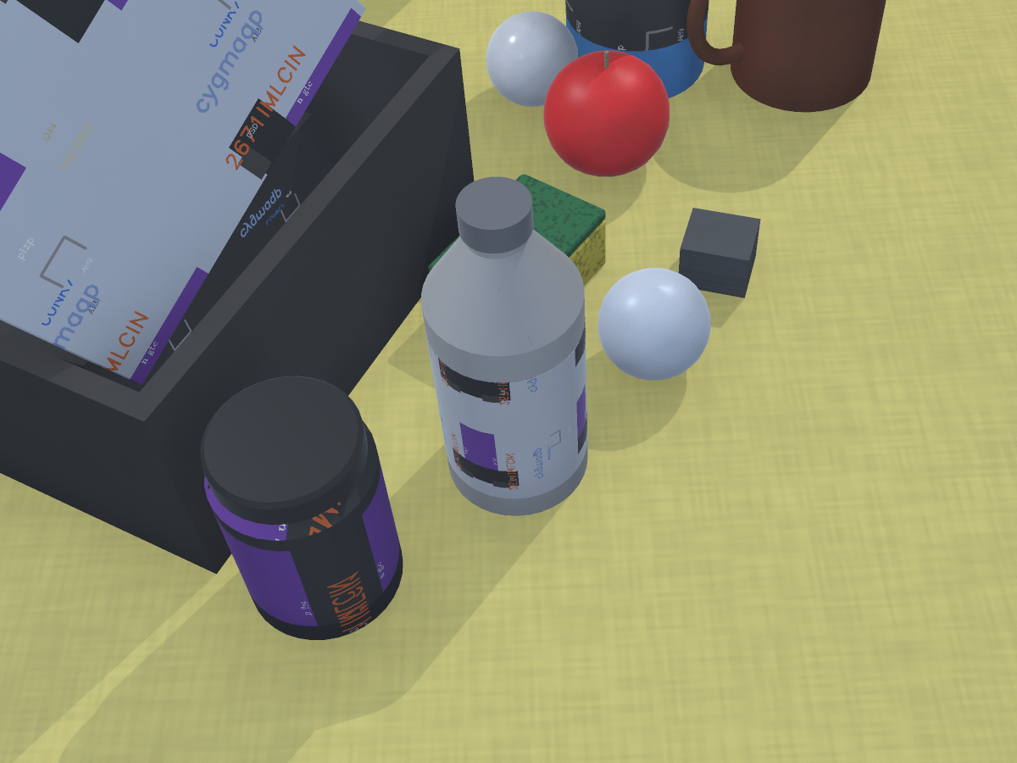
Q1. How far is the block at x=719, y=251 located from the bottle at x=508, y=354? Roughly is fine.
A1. around 20 cm

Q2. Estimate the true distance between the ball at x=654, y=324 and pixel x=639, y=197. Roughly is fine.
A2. around 15 cm

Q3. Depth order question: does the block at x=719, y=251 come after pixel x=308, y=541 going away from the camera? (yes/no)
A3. yes

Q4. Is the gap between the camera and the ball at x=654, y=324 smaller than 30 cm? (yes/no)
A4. no

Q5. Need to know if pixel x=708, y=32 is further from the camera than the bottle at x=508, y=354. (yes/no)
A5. yes

